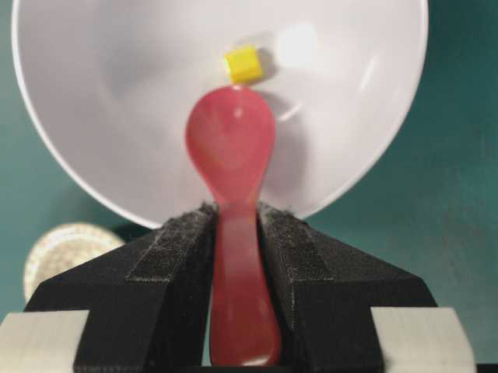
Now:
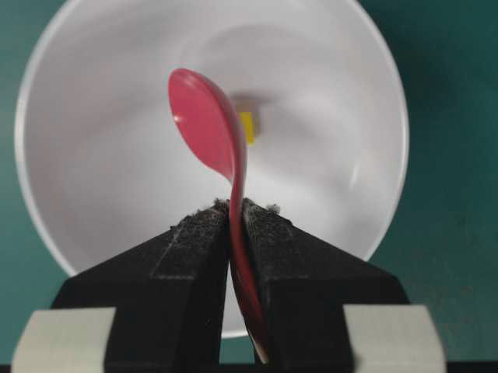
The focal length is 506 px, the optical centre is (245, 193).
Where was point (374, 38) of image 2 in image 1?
out of view
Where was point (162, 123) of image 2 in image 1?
out of view
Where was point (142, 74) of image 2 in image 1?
out of view
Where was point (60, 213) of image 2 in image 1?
[48, 87]
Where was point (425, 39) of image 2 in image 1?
out of view
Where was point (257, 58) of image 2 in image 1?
out of view
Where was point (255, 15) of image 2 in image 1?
out of view
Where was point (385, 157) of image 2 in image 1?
[404, 19]
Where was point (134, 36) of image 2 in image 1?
out of view
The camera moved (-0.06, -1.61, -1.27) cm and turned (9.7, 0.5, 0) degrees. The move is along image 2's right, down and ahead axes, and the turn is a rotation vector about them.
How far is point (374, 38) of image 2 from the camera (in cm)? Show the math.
In image 1: out of view, so can't triangulate
Depth by eye ~ 18.7 cm
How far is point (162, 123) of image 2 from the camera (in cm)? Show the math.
In image 1: out of view, so can't triangulate
Depth by eye ~ 25.0 cm
